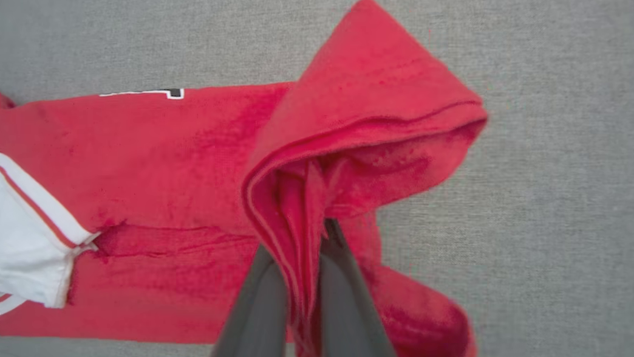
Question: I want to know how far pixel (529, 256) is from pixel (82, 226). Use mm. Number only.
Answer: 240

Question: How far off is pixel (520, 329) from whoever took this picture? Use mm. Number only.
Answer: 147

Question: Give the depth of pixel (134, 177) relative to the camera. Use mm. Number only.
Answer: 167

